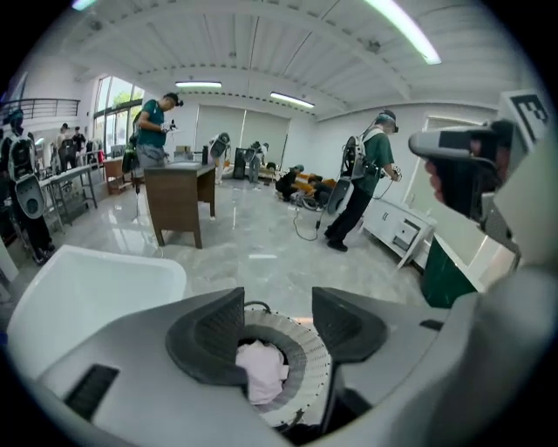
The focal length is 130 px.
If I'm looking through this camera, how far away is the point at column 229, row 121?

The camera is 398.3 centimeters from the point at column 229, row 121.

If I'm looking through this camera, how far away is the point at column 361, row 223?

The camera is 279.2 centimeters from the point at column 361, row 223.

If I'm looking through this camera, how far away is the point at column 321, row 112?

The camera is 373.7 centimeters from the point at column 321, row 112.

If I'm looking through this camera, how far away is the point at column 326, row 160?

The camera is 411.3 centimeters from the point at column 326, row 160.

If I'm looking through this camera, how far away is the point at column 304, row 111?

The camera is 405.9 centimeters from the point at column 304, row 111.

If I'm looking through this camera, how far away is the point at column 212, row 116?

The camera is 372.7 centimeters from the point at column 212, row 116.

